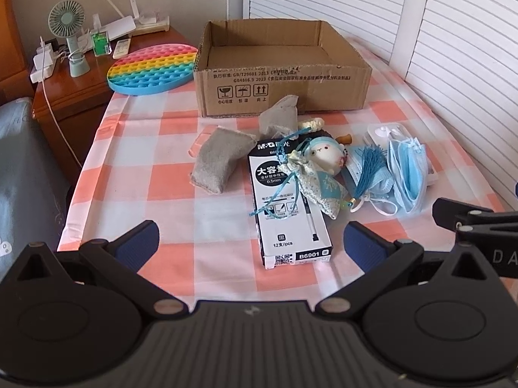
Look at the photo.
Prompt: Checking: how far is the rainbow-striped pop toy @ (156, 68) from my camera right now? Report lengths in meters. Reply in plain English.
Response: The depth is 0.506 meters.

Prompt: How long do you think the grey pouch @ (217, 157) is? Report lengths in meters. Reply in plain English.
Response: Roughly 0.081 meters at its longest.

Prompt: How far away from the viewer does the brown cardboard box @ (331, 75) sit? Report lengths in meters. Reply in plain English.
Response: The camera is 0.375 meters from the brown cardboard box @ (331, 75).

Prompt: Depth to the orange-and-white checked cloth @ (137, 167), please. Report lengths in meters. Reply in plain English.
Response: That's 0.340 meters.

